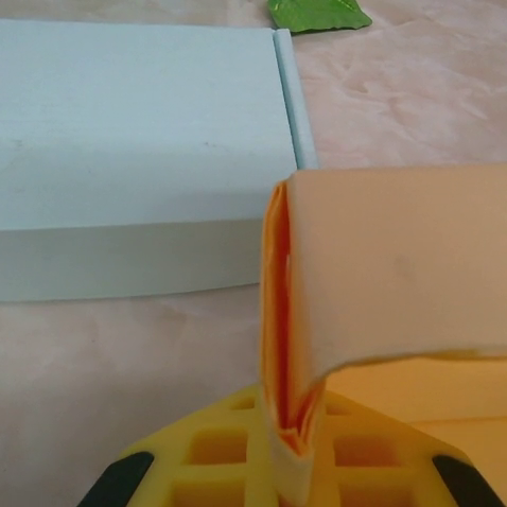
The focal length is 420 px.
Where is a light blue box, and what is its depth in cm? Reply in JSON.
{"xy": [125, 151], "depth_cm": 13.6}
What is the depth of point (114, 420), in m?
0.134
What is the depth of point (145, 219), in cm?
12.5
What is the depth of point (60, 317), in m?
0.148
